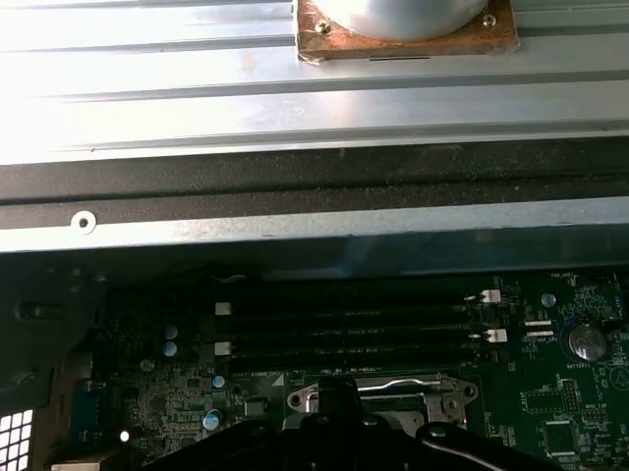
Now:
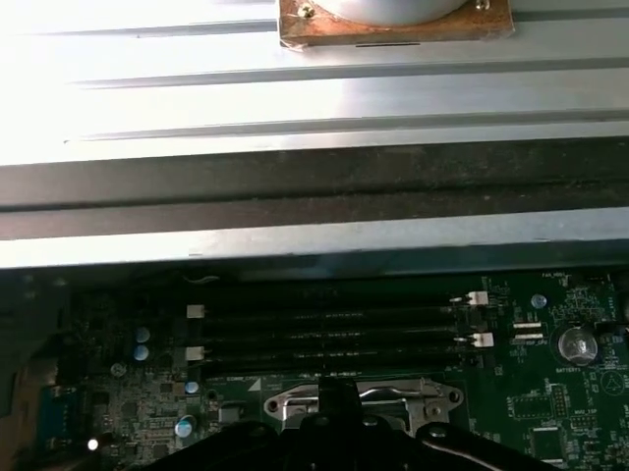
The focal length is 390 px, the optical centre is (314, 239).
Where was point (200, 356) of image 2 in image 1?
[228, 351]
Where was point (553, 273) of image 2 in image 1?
[562, 273]
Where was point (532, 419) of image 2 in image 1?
[544, 413]
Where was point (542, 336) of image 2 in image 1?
[552, 333]
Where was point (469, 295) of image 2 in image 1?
[483, 293]
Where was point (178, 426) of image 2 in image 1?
[205, 419]
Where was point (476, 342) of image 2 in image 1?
[490, 338]
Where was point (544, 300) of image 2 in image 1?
[554, 299]
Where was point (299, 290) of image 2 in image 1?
[320, 290]
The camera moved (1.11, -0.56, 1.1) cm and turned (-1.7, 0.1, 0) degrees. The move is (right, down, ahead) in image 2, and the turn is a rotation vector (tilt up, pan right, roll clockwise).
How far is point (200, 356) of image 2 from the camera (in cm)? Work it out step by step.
In image 1: (228, 351)
Lens distortion: small
Without the rotation = (228, 351) rotated by (1.7, -0.1, 0) degrees = (228, 339)
Shift in x = 228 - 200 = 28 px
Pixels from centre = 228 - 314 = -86 px
Depth = (focal length × move right - pixels from centre × move ahead) / shift = (390 × 1.11 - (-86) × 1.1) / 28 = (432.9 - (-94.6)) / 28 = 527.5 / 28 = 18.8 cm
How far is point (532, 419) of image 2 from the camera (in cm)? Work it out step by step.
In image 1: (544, 413)
Lens distortion: small
Without the rotation = (544, 413) rotated by (1.7, -0.1, 0) degrees = (540, 399)
Shift in y = 399 - 419 = -20 px
Pixels from centre = 399 - 239 = 160 px
Depth = (focal length × move down - pixels from centre × move ahead) / shift = (390 × (-0.56) - 160 × 1.1) / (-20) = (-218.4 - 176) / (-20) = -394.4 / (-20) = 19.7 cm
